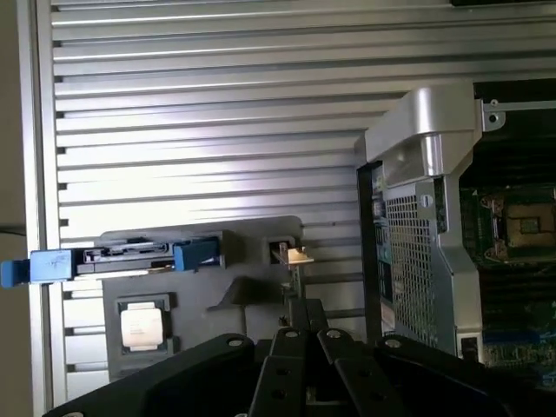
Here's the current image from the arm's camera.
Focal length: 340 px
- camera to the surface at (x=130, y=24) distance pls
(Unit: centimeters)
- The camera sees the surface at (x=130, y=24) at a depth of 38.1 centimeters.
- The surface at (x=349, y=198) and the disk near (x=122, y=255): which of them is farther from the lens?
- When the surface at (x=349, y=198) and the disk near (x=122, y=255) are compared by camera distance, the farther is the surface at (x=349, y=198).
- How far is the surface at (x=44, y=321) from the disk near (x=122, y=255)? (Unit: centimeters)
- A string stretched from the surface at (x=44, y=321) to the disk near (x=122, y=255) would measure 23.4 centimeters.
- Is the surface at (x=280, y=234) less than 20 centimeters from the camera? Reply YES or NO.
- NO
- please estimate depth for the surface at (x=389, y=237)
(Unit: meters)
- The surface at (x=389, y=237) lies at roughly 0.318 meters from the camera.
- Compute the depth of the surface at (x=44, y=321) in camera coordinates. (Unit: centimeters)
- The estimated depth of the surface at (x=44, y=321) from the camera is 36.9 centimeters.
